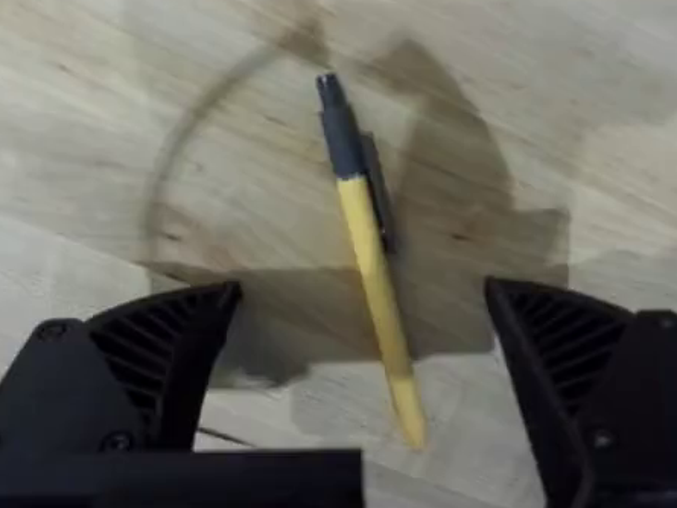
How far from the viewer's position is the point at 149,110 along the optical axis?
188 millimetres

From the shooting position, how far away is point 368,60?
18.2 cm

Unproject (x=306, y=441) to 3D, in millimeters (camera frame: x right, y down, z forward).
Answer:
(-13, 77, 230)

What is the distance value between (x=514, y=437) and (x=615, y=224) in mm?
95

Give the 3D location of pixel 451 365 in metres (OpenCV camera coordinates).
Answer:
(0.044, 0.044, 0.218)

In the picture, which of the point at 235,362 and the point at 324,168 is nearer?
the point at 324,168

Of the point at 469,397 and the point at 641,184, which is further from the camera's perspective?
the point at 469,397

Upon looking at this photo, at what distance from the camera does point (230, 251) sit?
0.669ft

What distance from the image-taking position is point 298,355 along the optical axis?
21.7 cm

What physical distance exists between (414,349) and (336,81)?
10.4 centimetres

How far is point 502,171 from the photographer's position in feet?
0.63

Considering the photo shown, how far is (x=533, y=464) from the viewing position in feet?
0.76

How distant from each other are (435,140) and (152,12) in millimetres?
101

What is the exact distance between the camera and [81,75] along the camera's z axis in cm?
18.4

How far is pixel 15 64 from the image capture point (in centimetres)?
18.4

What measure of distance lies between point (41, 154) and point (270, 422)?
5.15 inches

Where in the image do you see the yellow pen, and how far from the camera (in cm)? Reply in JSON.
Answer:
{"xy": [371, 266], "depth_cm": 19.4}

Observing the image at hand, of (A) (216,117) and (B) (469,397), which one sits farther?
(B) (469,397)
